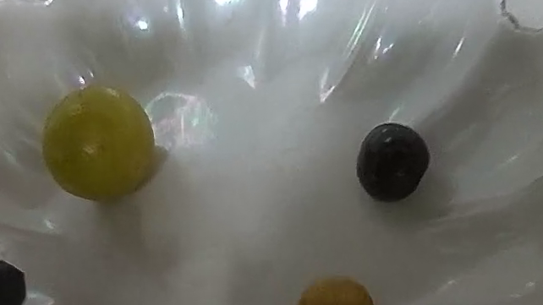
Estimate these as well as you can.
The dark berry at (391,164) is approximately 2.5 cm in width.
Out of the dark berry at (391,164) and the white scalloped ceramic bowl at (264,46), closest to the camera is the dark berry.
